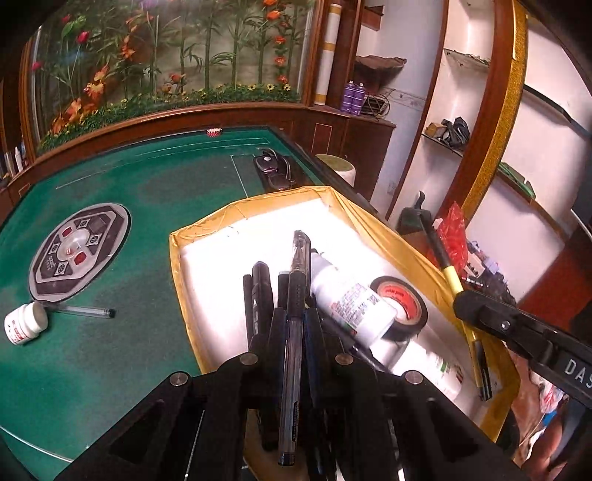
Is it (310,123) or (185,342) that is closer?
(185,342)

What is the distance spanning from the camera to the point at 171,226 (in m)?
0.246

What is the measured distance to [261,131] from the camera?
55.4cm

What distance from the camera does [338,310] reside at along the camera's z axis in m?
0.144

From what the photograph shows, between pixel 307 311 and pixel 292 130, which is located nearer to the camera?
pixel 307 311

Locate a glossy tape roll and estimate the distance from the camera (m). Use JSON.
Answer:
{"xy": [400, 301], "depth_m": 0.184}

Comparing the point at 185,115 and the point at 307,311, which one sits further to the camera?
the point at 185,115

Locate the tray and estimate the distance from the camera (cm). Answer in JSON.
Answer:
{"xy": [373, 221], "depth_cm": 21.8}

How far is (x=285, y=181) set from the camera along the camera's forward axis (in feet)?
1.021

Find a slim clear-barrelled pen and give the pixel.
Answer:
(293, 333)

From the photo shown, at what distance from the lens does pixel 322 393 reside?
6.7 centimetres

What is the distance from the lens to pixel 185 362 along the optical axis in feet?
0.469

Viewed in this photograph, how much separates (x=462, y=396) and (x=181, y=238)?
0.947 ft

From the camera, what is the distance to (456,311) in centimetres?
10.7

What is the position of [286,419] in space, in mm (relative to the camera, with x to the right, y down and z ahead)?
(-2, 66, 75)

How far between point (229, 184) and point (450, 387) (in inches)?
14.22

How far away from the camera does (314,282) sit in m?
0.160

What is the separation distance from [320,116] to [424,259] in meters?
1.295

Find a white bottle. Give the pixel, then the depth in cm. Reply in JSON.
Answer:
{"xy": [347, 299], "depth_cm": 14.3}

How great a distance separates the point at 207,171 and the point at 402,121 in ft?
4.669

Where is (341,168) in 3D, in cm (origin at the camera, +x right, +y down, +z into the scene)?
(25.0, -44.7, 108.9)
